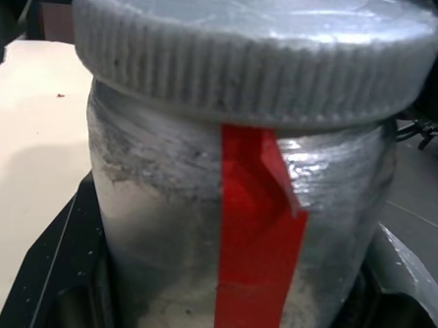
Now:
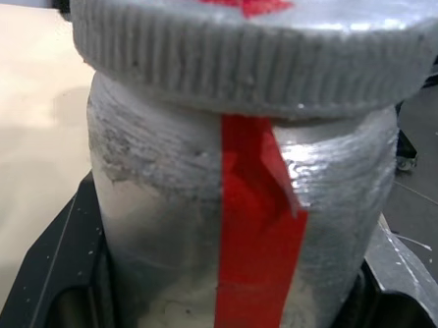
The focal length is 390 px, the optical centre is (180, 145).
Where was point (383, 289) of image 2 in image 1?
on the gripper
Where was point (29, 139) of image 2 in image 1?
out of view
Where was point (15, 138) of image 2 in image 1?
out of view
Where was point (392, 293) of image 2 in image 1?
on the gripper
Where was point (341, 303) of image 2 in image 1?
on the gripper
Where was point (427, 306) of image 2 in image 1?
on the gripper
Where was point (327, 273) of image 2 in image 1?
on the gripper
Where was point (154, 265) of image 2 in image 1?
on the gripper
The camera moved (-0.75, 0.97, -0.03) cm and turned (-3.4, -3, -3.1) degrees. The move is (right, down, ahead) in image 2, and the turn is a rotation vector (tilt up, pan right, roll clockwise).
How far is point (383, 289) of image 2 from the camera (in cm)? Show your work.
In image 1: it moves with the camera, so can't triangulate
Depth ≈ 5.8 cm
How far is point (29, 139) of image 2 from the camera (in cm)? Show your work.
In image 1: out of view, so can't triangulate
Depth ≈ 33.6 cm
